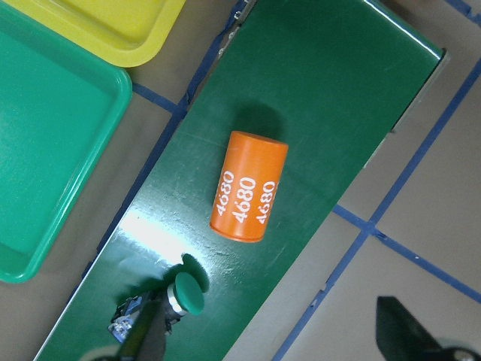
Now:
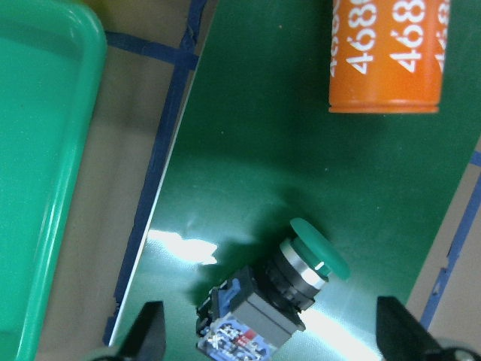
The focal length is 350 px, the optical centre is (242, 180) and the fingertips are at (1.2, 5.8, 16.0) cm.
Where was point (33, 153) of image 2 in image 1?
[70, 144]
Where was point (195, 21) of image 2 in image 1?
[191, 92]
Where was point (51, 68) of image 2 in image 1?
[96, 97]
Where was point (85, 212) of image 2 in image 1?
[92, 190]
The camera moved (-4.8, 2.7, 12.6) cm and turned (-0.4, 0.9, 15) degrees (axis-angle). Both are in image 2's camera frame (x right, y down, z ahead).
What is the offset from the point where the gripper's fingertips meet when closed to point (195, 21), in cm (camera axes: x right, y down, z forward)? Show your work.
Same point in image 1: (191, 92)
Lens distortion: small
With the camera's turn undone = (191, 92) rotated by (0.4, -0.9, -15) degrees = (164, 106)
Parallax in y = 106 − 21 = 85 px
Pixels from centre = 106 − 180 = -74 px
Depth = (focal length × move down − pixels from centre × move ahead) / parallax = (350 × 2.7 − (-74) × 12.6) / 85 = (945 − (-932.4)) / 85 = 1877.4 / 85 = 22.1 cm
Right of the camera = (x − centre x) × depth / focal length = (195 − 242) × 22.1 / 350 = -3.0 cm
Down from the camera = (y − centre y) × depth / focal length = (21 − 180) × 22.1 / 350 = -10.0 cm
From the fingertips = (right, down, depth) − fingertips = (-3.0, -10.0, 22.1) − (1.2, 5.8, 16.0) = (-4.2, -15.8, 6.1) cm
Would closing now pinch that exact spot? no
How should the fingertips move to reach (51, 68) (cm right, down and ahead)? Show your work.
Same point in image 1: (96, 97)
Lens distortion: small
With the camera's turn undone = (96, 97) rotated by (0.4, -0.9, -15) degrees = (72, 136)
Parallax in y = 136 − 68 = 68 px
Pixels from centre = 136 − 180 = -44 px
Depth = (focal length × move down − pixels from centre × move ahead) / parallax = (350 × 2.7 − (-44) × 12.6) / 68 = (945 − (-554.4)) / 68 = 1499.4 / 68 = 22.1 cm
Right of the camera = (x − centre x) × depth / focal length = (51 − 242) × 22.1 / 350 = -12.1 cm
Down from the camera = (y − centre y) × depth / focal length = (68 − 180) × 22.1 / 350 = -7.1 cm
From the fingertips = (right, down, depth) − fingertips = (-12.1, -7.1, 22.1) − (1.2, 5.8, 16.0) = (-13.3, -12.9, 6.1) cm
Would closing now pinch that exact spot? no
